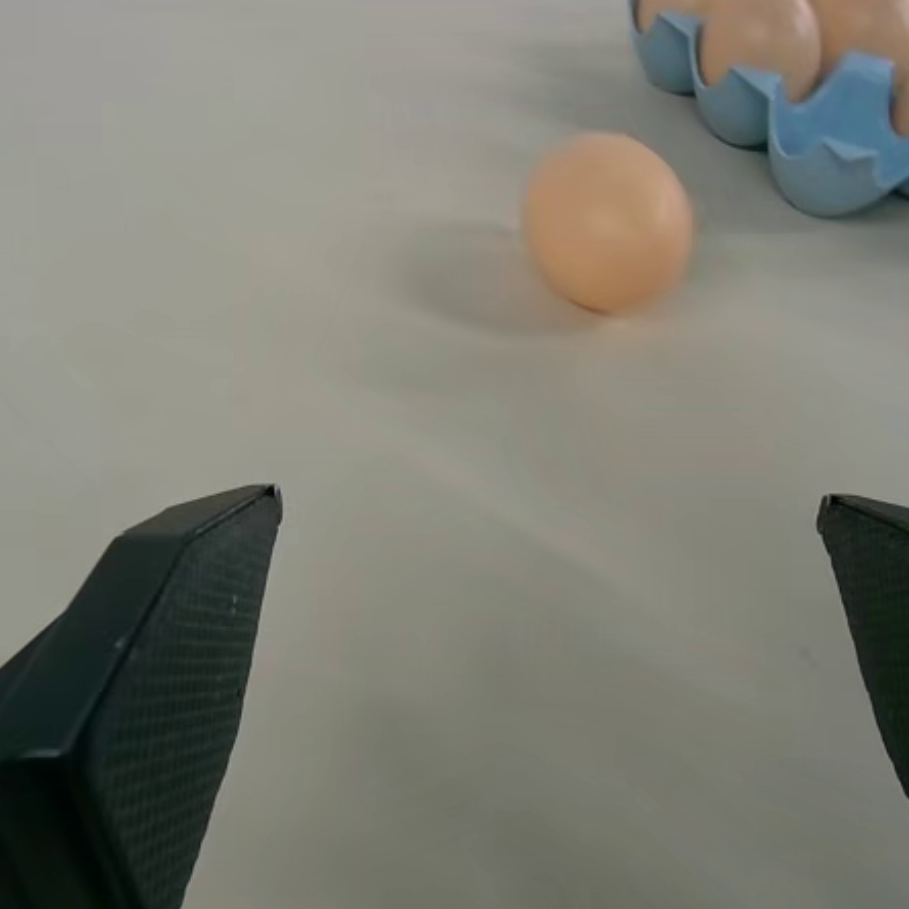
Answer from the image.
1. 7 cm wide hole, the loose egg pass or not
Yes.
